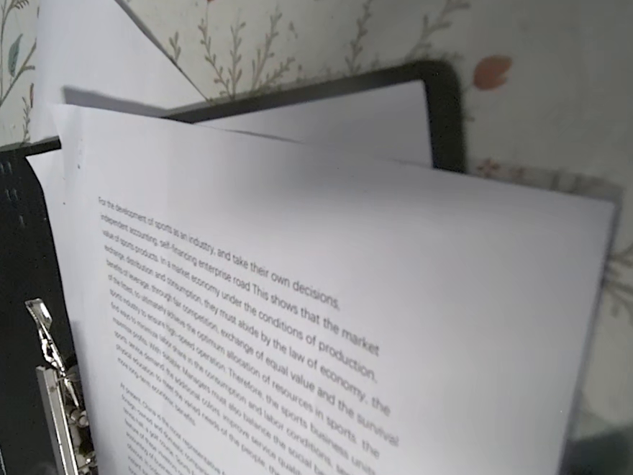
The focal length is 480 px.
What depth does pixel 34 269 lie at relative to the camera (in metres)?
0.279

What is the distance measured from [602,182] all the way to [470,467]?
6.3cm

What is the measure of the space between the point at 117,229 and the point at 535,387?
0.529 feet

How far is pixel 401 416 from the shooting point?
4.61 inches

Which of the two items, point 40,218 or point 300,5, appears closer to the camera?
point 300,5

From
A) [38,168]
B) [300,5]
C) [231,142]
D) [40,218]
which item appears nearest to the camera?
[300,5]

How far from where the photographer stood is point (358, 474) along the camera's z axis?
0.430 feet

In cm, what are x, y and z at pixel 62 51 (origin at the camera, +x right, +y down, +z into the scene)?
(-10.7, -7.4, 19.8)

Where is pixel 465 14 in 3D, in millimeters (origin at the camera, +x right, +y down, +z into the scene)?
(27, -38, 88)

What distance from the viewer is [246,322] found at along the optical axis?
0.490 ft

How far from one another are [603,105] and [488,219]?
0.086 ft

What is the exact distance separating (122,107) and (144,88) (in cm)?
1.7

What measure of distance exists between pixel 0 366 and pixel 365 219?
39.6 cm

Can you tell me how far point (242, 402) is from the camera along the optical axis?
160mm

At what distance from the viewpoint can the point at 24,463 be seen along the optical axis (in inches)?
15.98

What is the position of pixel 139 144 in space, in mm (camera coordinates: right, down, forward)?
(-63, -31, 170)

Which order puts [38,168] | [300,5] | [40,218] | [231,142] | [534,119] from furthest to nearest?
[40,218]
[38,168]
[231,142]
[300,5]
[534,119]

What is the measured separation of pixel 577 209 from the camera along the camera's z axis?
0.083m

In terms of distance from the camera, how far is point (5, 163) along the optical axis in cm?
27.2

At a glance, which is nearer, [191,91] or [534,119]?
[534,119]

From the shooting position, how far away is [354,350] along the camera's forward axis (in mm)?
122

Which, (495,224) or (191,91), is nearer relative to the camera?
(495,224)

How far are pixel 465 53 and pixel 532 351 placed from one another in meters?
0.054
